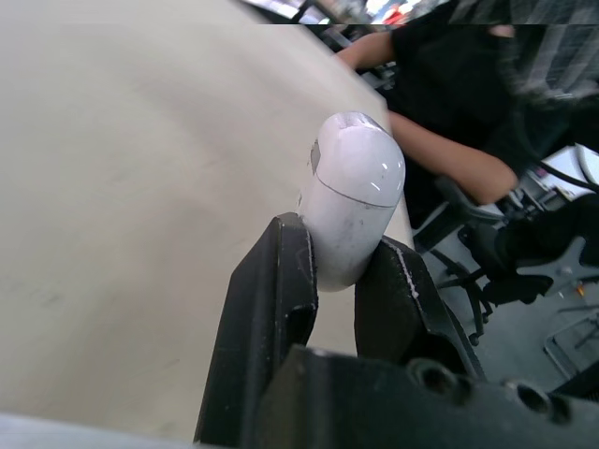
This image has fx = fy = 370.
[request] which one is more distant the spot at (460, 76) or the spot at (380, 274)
Return JSON.
[reply] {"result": "spot at (460, 76)"}
[request] depth of the spot at (387, 280)
Give it in m. Return JSON.
[reply] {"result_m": 0.075}
[request] Compute the depth difference, the spot at (430, 91) minus the spot at (360, 318). Give it in m. Return JSON.
[reply] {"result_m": 0.751}
[request] How distant is the spot at (330, 221) from the spot at (430, 91)? Give it in m. Return JSON.
[reply] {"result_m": 0.862}
[request] Along the viewing direction, how far away is the spot at (330, 221)? Give it in m. Return JSON.
[reply] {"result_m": 0.080}
[request] How far away from the viewer does the spot at (348, 149) sit? Give it in m. Return JSON.
[reply] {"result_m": 0.077}
